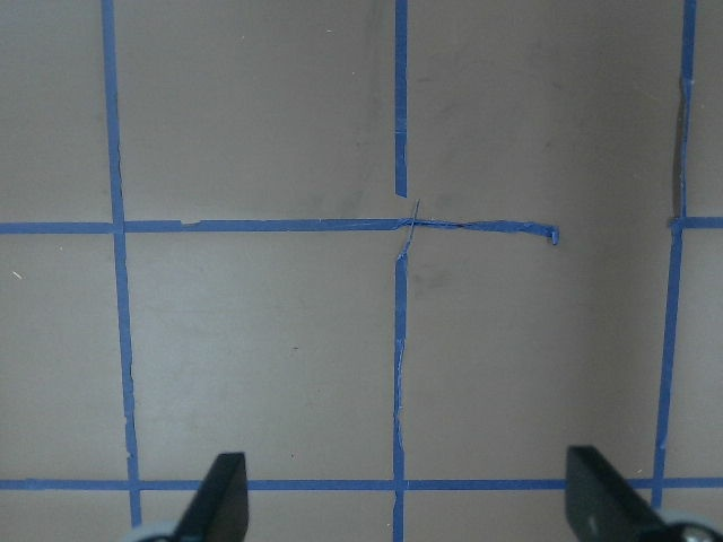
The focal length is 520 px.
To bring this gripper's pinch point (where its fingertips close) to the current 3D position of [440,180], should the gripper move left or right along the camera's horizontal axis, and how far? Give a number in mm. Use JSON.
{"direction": "right", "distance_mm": 53}

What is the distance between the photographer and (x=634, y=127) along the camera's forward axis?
1.434 ft

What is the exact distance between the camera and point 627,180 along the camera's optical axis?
1.452 ft

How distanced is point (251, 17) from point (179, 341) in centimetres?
28.1

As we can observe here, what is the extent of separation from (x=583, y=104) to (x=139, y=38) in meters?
0.372

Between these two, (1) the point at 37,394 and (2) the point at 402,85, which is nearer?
(2) the point at 402,85

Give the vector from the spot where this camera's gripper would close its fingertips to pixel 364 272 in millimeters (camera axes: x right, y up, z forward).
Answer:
(-11, 58, 293)

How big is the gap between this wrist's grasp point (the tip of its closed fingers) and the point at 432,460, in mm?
335

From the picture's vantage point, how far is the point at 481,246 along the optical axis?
450 millimetres

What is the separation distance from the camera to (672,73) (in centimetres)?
43.1

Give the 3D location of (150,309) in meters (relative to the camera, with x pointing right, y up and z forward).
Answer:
(-0.185, -0.032, 0.458)

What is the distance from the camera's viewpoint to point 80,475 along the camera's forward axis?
0.475 m

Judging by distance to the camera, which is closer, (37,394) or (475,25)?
(475,25)

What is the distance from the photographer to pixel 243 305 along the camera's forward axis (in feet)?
1.500

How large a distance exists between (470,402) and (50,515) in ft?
1.307

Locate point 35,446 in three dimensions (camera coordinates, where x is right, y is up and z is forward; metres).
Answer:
(-0.296, -0.157, 0.473)

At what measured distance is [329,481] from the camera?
0.475 metres

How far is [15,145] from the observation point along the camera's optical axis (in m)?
0.444

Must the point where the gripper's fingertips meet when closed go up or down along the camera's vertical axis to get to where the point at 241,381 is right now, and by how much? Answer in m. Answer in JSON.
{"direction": "down", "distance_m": 0.038}

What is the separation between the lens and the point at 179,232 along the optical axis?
45.0 cm

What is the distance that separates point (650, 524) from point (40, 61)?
0.517 m

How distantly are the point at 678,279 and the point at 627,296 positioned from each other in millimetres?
46

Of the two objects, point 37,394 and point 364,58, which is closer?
point 364,58

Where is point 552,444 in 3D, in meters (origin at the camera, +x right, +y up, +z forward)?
(0.170, -0.154, 0.470)

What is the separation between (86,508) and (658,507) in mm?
523
